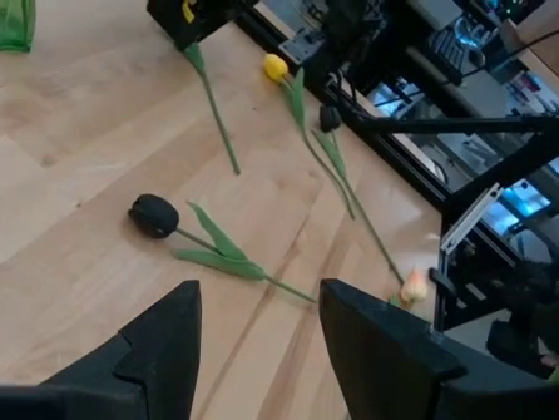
From the wrist camera, does the stem at (273, 281) show up left or right of the gripper?
Right.
What's the along-axis gap between the gripper tips and the stem at (273, 281)?
29.5 cm.
